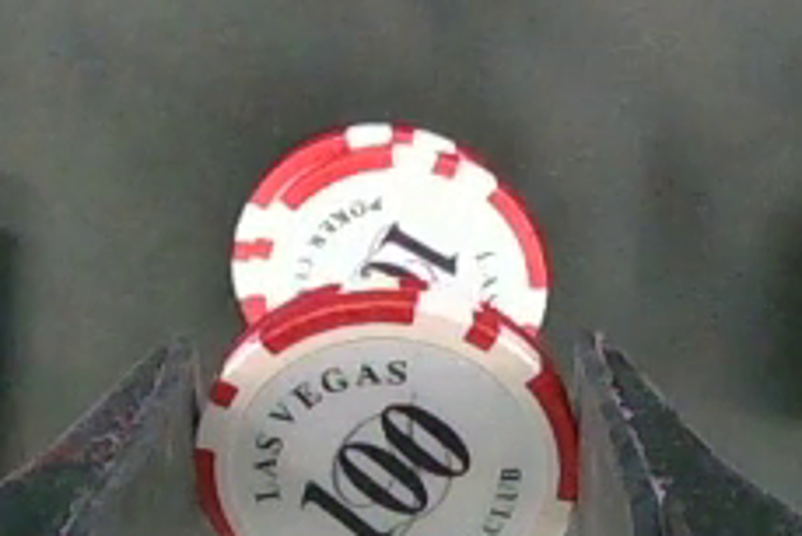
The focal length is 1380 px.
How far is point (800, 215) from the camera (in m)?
0.188
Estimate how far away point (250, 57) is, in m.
0.179
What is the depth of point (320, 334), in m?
0.133
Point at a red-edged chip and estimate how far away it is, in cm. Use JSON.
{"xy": [383, 457], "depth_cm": 13.5}
